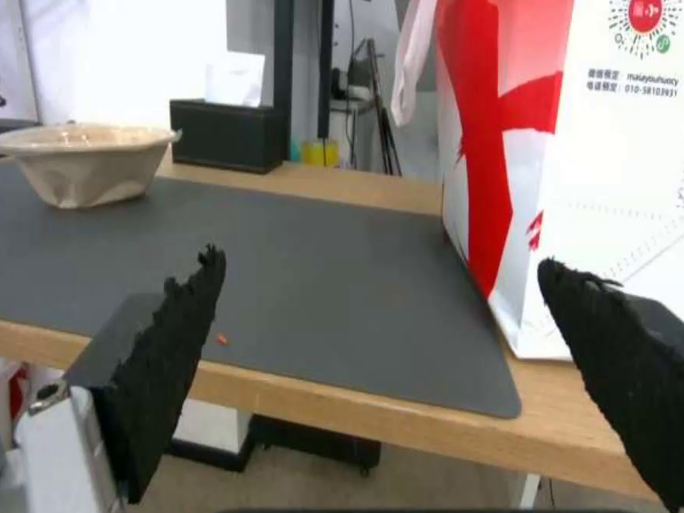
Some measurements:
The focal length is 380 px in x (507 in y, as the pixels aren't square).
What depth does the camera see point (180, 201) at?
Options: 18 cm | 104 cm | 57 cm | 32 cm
57 cm
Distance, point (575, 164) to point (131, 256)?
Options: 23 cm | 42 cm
42 cm
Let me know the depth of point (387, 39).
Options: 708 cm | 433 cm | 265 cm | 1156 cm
265 cm
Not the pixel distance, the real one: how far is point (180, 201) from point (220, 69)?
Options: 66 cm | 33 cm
33 cm
